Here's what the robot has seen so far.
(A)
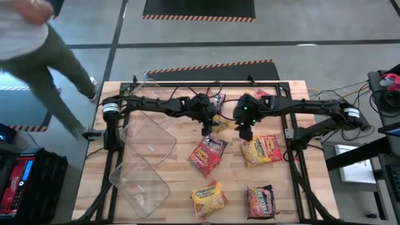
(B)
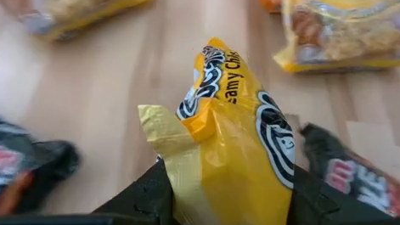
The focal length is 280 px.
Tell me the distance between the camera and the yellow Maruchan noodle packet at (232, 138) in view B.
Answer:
about 0.075 m
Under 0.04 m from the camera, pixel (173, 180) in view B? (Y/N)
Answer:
N
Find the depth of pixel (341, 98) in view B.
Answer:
about 0.254 m
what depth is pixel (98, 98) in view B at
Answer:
about 0.219 m
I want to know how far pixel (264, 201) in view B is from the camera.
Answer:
about 0.072 m
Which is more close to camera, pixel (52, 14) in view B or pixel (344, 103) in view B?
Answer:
pixel (52, 14) in view B
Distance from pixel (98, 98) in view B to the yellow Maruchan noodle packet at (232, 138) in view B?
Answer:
about 0.170 m
